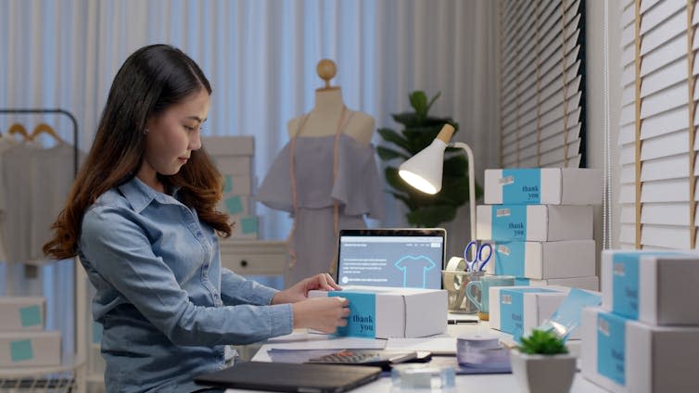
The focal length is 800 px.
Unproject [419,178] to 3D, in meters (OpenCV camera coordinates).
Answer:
(0.19, -0.05, 2.17)

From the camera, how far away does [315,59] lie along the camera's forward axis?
419cm

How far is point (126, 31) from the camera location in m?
4.21

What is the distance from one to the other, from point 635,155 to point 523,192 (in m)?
0.34

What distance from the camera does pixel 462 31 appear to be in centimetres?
409

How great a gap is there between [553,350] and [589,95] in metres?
1.53

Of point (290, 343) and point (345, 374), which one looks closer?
point (345, 374)

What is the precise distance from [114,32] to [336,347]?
3098 mm

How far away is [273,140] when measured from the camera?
4172mm

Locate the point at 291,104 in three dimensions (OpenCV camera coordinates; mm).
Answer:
(-302, -481, 4188)

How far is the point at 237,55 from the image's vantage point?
420 centimetres

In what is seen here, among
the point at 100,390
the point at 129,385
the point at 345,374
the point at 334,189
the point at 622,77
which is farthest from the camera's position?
the point at 100,390

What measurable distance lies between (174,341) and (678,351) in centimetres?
89

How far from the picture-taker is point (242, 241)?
12.4 feet

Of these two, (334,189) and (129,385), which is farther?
(334,189)

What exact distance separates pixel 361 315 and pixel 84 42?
3127mm

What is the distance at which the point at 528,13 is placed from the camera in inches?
131

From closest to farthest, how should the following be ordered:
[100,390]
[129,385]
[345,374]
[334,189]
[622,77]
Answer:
[345,374]
[129,385]
[622,77]
[334,189]
[100,390]

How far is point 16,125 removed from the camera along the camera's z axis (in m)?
4.09

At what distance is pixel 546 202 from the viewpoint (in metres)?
2.08

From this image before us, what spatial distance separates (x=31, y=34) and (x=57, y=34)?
0.46 feet

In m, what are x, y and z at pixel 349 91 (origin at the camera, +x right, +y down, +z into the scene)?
(0.00, -0.55, 4.16)
